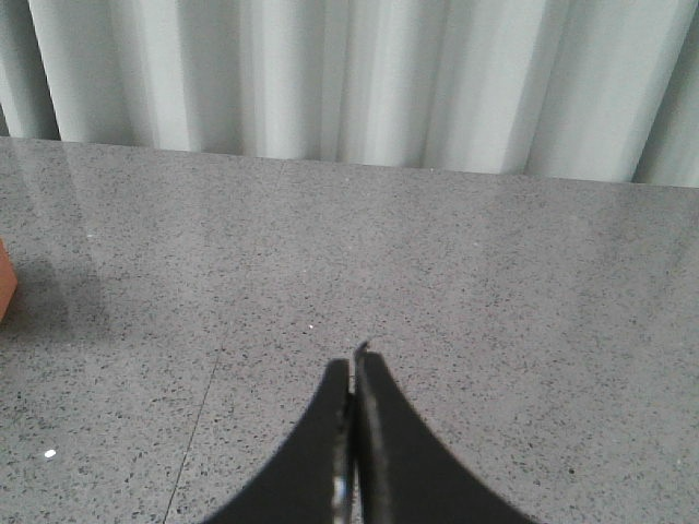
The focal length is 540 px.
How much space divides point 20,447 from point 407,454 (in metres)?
0.334

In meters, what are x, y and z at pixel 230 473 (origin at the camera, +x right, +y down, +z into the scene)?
(-0.068, 0.132, 0.320)

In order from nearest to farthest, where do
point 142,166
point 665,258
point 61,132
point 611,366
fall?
point 611,366
point 665,258
point 142,166
point 61,132

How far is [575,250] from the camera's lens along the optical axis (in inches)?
21.46

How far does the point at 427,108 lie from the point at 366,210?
0.565ft

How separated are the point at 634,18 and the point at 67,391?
2.130ft

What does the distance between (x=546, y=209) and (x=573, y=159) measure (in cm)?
12.3

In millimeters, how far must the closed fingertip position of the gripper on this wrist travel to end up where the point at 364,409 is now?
27

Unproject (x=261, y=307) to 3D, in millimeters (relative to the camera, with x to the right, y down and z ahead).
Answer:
(-69, 48, 441)

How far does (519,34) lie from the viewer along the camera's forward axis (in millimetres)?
595

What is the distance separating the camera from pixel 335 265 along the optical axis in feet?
1.625

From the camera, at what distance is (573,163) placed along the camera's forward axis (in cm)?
69.5

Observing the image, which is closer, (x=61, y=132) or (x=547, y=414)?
(x=547, y=414)

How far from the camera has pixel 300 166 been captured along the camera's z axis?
0.663 m

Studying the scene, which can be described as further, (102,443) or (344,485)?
(102,443)

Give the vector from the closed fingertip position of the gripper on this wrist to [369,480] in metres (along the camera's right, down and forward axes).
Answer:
(0.001, 0.004, -0.032)

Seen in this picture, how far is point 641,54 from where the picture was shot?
605 mm

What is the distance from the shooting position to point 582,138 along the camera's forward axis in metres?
0.676

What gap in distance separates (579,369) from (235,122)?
1.625ft

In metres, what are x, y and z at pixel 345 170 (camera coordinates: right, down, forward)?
(0.000, -0.097, 0.662)

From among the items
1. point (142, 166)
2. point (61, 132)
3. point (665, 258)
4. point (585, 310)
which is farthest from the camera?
point (61, 132)

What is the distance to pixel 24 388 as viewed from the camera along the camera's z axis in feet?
1.183

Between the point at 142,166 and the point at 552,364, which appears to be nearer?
the point at 552,364

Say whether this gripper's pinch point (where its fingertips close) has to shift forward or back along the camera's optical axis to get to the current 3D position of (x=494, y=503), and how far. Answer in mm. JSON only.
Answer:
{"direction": "back", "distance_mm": 53}

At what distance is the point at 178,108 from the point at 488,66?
1.206ft

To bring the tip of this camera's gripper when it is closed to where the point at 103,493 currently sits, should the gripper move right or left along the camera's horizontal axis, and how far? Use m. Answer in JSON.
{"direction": "left", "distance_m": 0.139}

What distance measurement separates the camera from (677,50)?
23.91 inches
